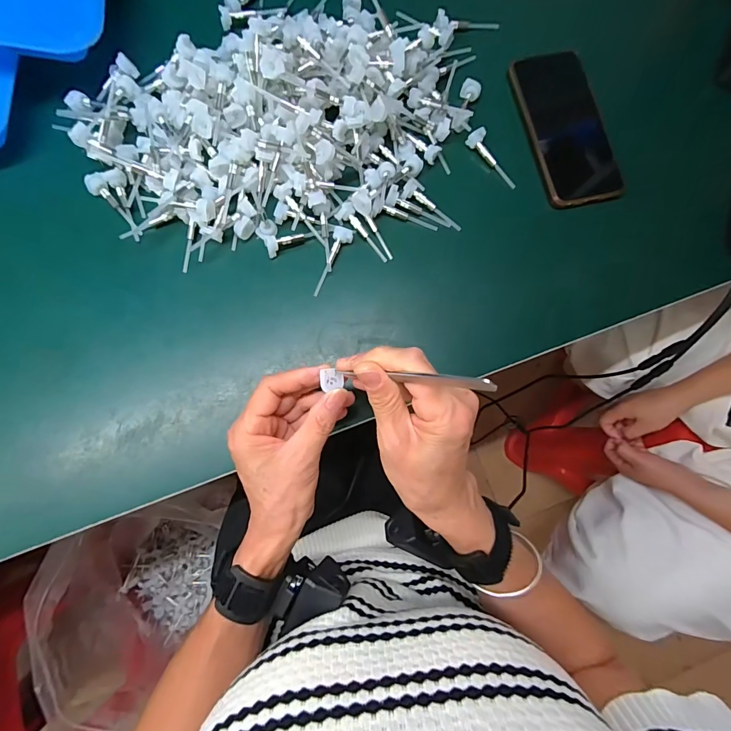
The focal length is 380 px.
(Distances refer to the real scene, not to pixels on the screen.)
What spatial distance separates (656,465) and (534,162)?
487mm

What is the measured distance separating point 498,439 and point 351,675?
3.003 ft

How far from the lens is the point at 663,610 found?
51.4cm

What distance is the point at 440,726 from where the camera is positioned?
0.195 metres

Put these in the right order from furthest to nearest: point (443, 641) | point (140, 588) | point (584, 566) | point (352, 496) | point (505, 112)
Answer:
1. point (140, 588)
2. point (584, 566)
3. point (352, 496)
4. point (505, 112)
5. point (443, 641)

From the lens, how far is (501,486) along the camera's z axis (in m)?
1.040

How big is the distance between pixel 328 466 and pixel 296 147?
0.337 metres

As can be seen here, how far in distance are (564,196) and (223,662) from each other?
0.486m

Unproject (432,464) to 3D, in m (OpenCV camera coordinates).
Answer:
(0.040, 0.059, 0.230)

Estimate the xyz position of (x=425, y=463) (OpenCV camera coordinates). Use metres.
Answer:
(0.036, 0.059, 0.231)

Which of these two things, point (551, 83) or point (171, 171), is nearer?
point (171, 171)

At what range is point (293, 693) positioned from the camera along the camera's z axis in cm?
21.7

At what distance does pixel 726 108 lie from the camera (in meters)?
0.418

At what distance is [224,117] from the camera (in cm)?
34.1

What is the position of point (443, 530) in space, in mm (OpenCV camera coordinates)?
(53, 112, 259)

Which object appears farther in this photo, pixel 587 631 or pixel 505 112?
pixel 505 112

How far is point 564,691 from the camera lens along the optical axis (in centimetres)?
21.3

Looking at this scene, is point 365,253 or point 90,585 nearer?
point 365,253

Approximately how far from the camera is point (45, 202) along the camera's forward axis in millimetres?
361

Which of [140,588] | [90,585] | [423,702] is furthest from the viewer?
[140,588]

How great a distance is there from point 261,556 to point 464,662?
14.3cm

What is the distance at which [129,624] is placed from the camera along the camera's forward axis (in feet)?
2.167

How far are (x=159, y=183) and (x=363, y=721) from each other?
0.419 m
